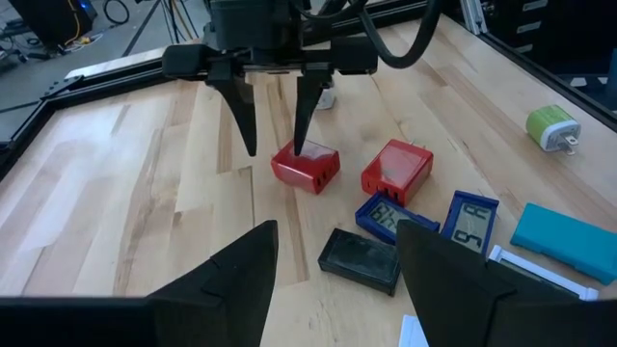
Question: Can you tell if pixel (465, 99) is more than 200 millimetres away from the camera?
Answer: yes

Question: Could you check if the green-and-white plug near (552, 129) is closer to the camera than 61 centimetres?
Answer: yes

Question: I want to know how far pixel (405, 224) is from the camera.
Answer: The depth is 10.2 centimetres.

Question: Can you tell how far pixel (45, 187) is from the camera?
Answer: That's 40.6 centimetres.

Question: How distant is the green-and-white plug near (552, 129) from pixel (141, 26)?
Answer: Estimated: 445.9 centimetres.

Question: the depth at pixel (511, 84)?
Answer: Its depth is about 38.1 centimetres.

